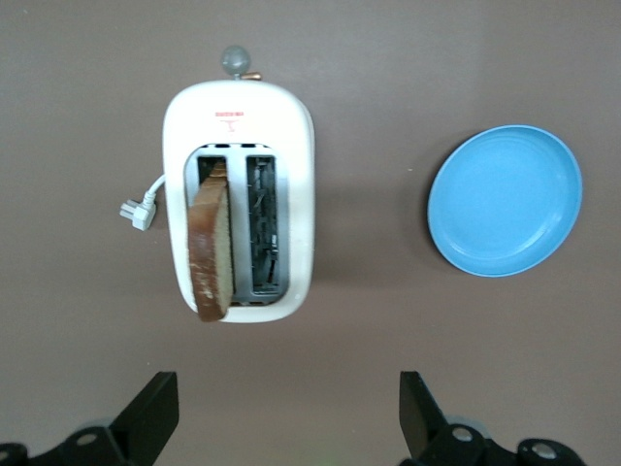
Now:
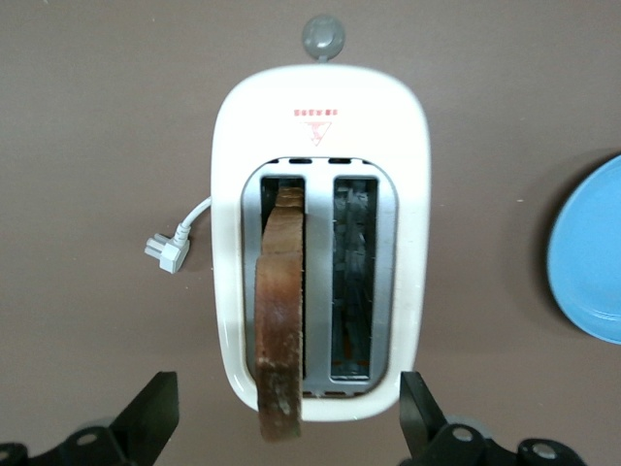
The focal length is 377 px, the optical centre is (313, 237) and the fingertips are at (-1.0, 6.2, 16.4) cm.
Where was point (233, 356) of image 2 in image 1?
[185, 280]
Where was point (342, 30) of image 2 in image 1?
[248, 55]
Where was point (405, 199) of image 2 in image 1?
[292, 170]
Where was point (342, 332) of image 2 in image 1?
[265, 266]
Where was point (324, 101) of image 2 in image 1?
[234, 106]
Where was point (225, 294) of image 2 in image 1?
[177, 239]
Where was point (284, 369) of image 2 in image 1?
[206, 270]
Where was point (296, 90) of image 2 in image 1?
[216, 99]
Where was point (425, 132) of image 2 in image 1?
[306, 125]
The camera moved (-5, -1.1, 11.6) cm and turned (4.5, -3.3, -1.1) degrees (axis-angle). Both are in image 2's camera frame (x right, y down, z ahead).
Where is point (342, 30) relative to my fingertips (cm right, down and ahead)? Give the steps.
In image 1: (248, 55)
Lens distortion: small
With the camera's turn undone = (248, 55) rotated by (-4.5, 3.3, 1.1) degrees = (275, 91)
Parallax in x = 275 − 342 = -67 px
Pixels from centre = 275 − 313 = -38 px
Depth = (focal length × move right − pixels from centre × move ahead) / parallax = (377 × (-5) − (-38) × 11.6) / (-67) = (-1885 − (-440.8)) / (-67) = -1444.2 / (-67) = 21.6 cm
Right of the camera = (x − centre x) × depth / focal length = (342 − 313) × 21.6 / 377 = 1.7 cm
Down from the camera = (y − centre y) × depth / focal length = (30 − 237) × 21.6 / 377 = -11.9 cm
Offset = (right, down, depth) − fingertips = (1.7, -11.9, 21.6) − (-1.0, 6.2, 16.4) = (2.7, -18.1, 5.2) cm
If I closed now, would that point be between the fingertips? no
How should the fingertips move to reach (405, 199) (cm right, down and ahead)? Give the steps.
In image 1: (292, 170)
Lens distortion: small
With the camera's turn undone = (292, 170) rotated by (-4.5, 3.3, 1.1) degrees = (315, 200)
Parallax in x = 315 − 405 = -90 px
Pixels from centre = 315 − 313 = 2 px
Depth = (focal length × move right − pixels from centre × move ahead) / parallax = (377 × (-5) − 2 × 11.6) / (-90) = (-1885 − 23.2) / (-90) = -1908.2 / (-90) = 21.2 cm
Right of the camera = (x − centre x) × depth / focal length = (405 − 313) × 21.2 / 377 = 5.2 cm
Down from the camera = (y − centre y) × depth / focal length = (199 − 237) × 21.2 / 377 = -2.1 cm
Offset = (right, down, depth) − fingertips = (5.2, -2.1, 21.2) − (-1.0, 6.2, 16.4) = (6.2, -8.3, 4.8) cm
If I closed now, would that point be between the fingertips? no
